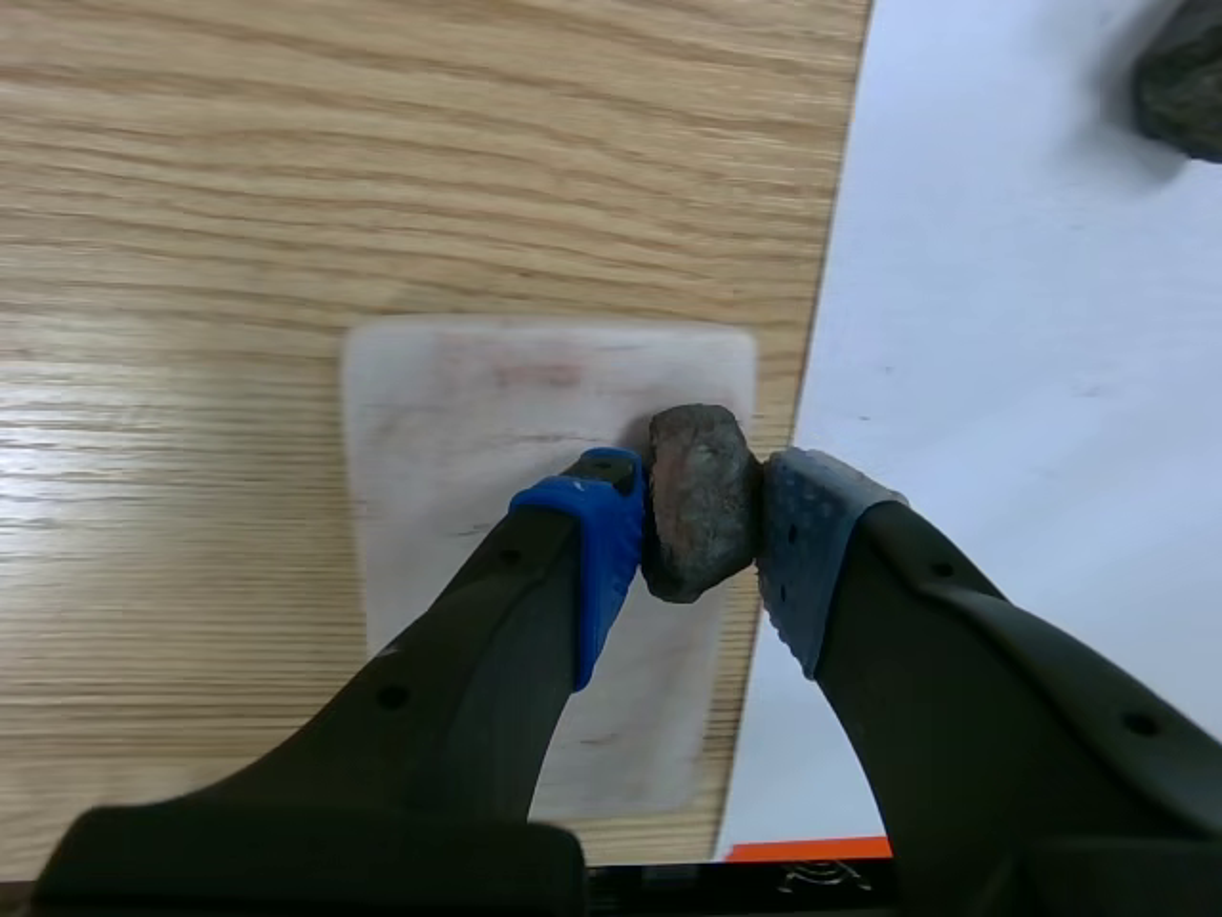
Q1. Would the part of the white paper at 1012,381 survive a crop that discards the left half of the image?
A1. yes

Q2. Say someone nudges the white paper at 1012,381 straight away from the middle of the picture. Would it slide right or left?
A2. right

